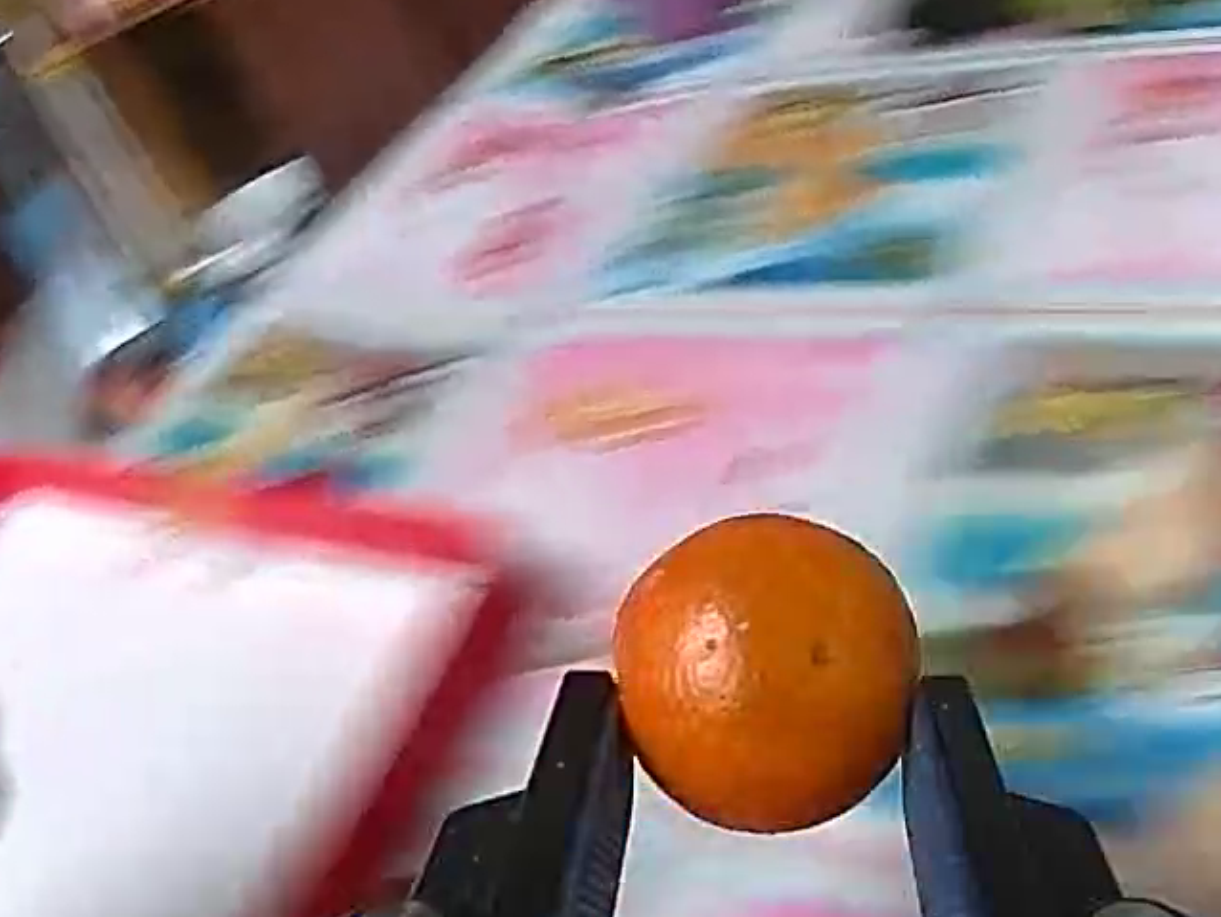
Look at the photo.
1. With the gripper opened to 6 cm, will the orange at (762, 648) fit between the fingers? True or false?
true
